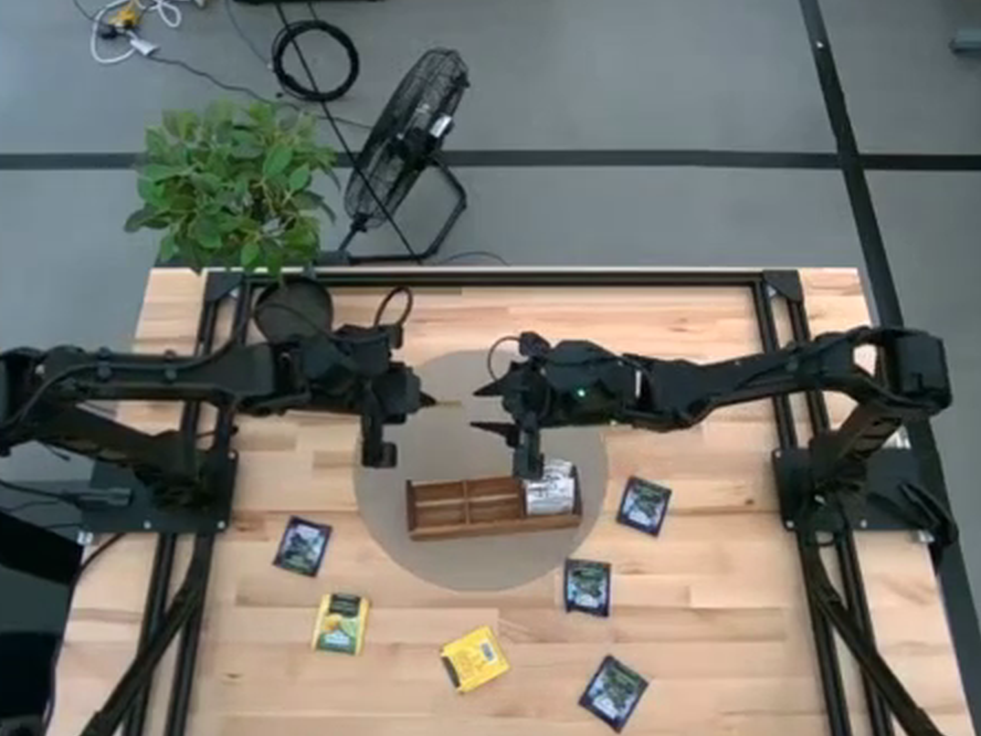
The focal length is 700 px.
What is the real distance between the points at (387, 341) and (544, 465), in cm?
25.0
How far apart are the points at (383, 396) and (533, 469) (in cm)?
20.0
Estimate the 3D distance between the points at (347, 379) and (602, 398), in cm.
28.2
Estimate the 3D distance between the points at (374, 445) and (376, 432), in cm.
2.2
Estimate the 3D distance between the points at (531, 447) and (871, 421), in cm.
37.9
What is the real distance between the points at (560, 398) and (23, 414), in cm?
55.6
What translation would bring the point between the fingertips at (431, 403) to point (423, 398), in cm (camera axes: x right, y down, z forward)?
-1.0, -0.7, -2.3
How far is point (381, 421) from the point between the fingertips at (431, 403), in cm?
9.0
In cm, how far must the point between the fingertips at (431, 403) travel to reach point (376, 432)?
10.1
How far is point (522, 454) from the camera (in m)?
0.848
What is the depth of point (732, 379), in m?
0.743
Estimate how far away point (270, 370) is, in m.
0.768
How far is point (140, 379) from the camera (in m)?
0.705
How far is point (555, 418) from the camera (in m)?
0.844
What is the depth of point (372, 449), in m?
0.876
